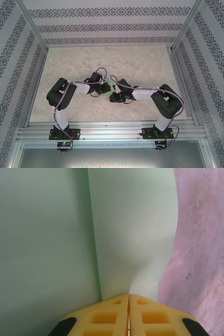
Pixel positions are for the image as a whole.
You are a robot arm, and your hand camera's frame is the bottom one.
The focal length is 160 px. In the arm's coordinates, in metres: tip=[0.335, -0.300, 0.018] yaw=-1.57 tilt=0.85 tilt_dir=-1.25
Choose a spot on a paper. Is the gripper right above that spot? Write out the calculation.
Paper: pixel (130, 225)
Where the gripper would land: (123, 298)
Offset right in the picture ≈ 0.005 m
Offset up in the picture ≈ 0.044 m
Picture right, in the arm's axes = (cos(yaw), sin(yaw)) = (cos(-1.57), sin(-1.57)) = (0.001, -1.000)
Picture up, in the arm's axes = (-sin(yaw), cos(yaw)) = (1.000, 0.001)
Move = offset right × picture right + offset up × picture up = 0.005 × (0.001, -1.000) + 0.044 × (1.000, 0.001) = (0.044, -0.005) m
Target = tip + move = (0.335, -0.300) + (0.044, -0.005) = (0.379, -0.305) m
Distance to move = √(0.044² + (-0.005)²) = 0.044 m
Lined up (within 0.02 m)? 0.044 ≥ 0.02, so no
